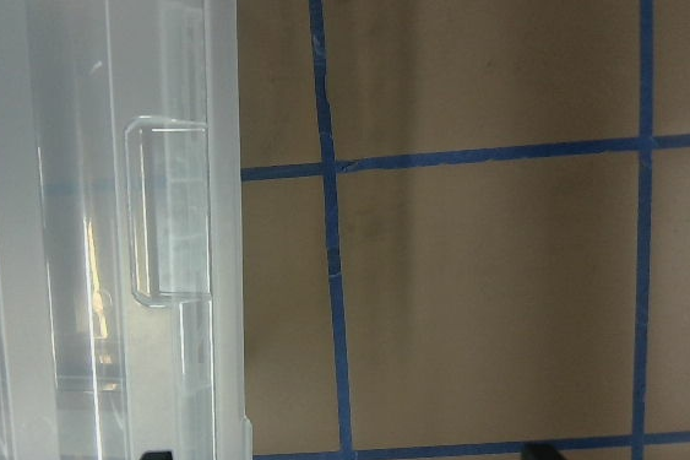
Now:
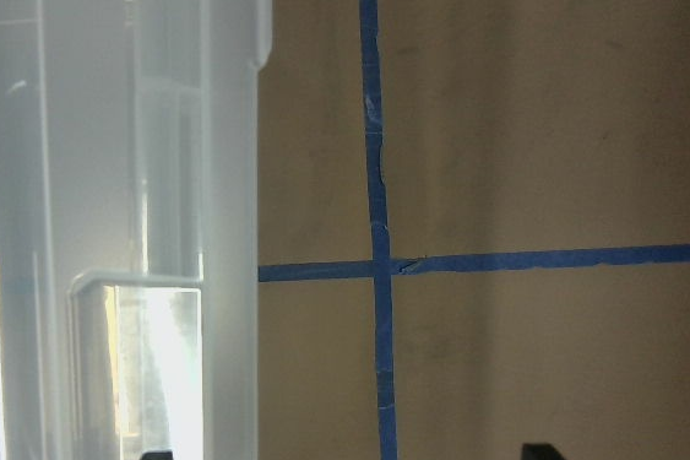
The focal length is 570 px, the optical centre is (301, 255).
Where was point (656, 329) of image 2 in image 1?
[530, 208]
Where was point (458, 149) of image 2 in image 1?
[383, 75]
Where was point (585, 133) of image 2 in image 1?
[475, 61]
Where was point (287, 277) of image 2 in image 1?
[257, 177]
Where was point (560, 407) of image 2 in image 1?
[463, 270]
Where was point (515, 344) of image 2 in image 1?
[429, 222]
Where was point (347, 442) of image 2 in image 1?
[306, 303]
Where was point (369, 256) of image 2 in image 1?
[319, 159]
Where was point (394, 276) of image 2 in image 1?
[337, 174]
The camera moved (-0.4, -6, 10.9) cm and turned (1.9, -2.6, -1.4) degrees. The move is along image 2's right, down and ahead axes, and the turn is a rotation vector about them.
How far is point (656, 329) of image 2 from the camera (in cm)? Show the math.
In image 1: (530, 208)
Lens distortion: small
Corrected for the turn = (530, 208) rotated by (-1.9, 2.6, 1.4) degrees = (561, 232)
Parallax in y = 232 − 329 = -97 px
Pixels from centre = 232 − 255 = -23 px
Depth = (focal length × move down − pixels from centre × move ahead) ÷ parallax = (570 × (-6) − (-23) × 10.9) ÷ (-97) = (-3420 − (-250.7)) ÷ (-97) = -3169.3 ÷ (-97) = 32.7 cm
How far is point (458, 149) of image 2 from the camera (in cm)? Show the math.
In image 1: (383, 75)
Lens distortion: small
Corrected for the turn = (383, 75) rotated by (-1.9, 2.6, 1.4) degrees = (413, 97)
Parallax in y = 97 − 149 = -52 px
Pixels from centre = 97 − 255 = -158 px
Depth = (focal length × move down − pixels from centre × move ahead) ÷ parallax = (570 × (-6) − (-158) × 10.9) ÷ (-52) = (-3420 − (-1722.2)) ÷ (-52) = -1697.8 ÷ (-52) = 32.6 cm
